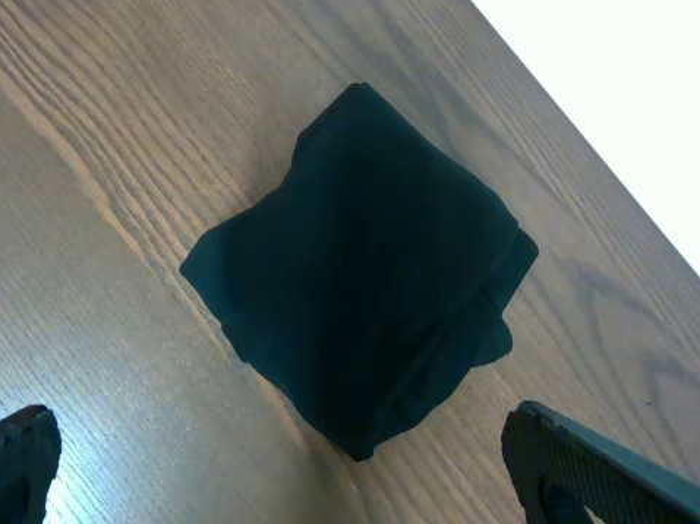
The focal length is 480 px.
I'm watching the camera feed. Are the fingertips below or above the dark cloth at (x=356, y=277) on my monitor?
The fingertips appear below the dark cloth at (x=356, y=277) in the shot.
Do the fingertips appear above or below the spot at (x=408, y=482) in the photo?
The fingertips appear above the spot at (x=408, y=482) in the photo.
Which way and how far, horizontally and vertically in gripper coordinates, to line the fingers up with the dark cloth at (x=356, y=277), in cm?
Go 4.3 centimeters to the right and 5.9 centimeters down.
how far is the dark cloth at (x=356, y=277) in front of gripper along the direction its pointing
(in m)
0.176 meters in the pointing direction.
